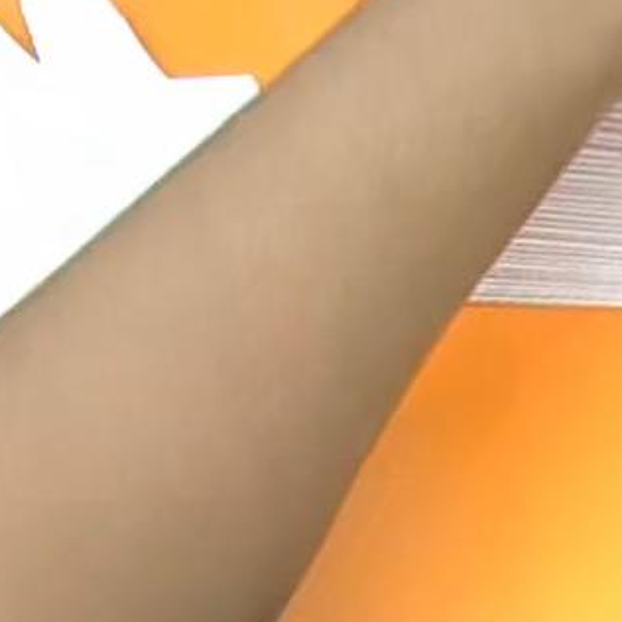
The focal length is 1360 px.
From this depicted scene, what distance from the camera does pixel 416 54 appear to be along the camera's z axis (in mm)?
262

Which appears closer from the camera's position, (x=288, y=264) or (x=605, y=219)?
(x=288, y=264)

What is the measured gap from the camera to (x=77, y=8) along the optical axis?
0.532 m

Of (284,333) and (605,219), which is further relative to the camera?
(605,219)

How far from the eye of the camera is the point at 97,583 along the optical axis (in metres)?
0.227

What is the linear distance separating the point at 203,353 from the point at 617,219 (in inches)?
7.71

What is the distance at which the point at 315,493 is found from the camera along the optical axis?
24.9cm

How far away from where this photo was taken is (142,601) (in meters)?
0.231

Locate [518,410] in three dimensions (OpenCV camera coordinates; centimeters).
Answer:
(6.5, 3.1, 42.3)

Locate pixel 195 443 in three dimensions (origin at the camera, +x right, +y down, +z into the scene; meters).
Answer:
(-0.020, 0.023, 0.236)

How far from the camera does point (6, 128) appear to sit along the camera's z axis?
1.681 ft

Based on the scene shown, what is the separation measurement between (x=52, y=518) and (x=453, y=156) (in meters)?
0.101

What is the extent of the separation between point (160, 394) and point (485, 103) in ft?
0.279

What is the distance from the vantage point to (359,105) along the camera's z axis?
0.848ft

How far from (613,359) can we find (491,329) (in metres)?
0.043

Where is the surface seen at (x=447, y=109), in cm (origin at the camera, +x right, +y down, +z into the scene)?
(2.6, -3.8, 26.0)

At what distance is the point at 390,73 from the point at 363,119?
0.038 feet

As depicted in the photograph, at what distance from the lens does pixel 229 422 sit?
0.239 m

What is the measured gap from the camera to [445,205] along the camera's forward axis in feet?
0.860
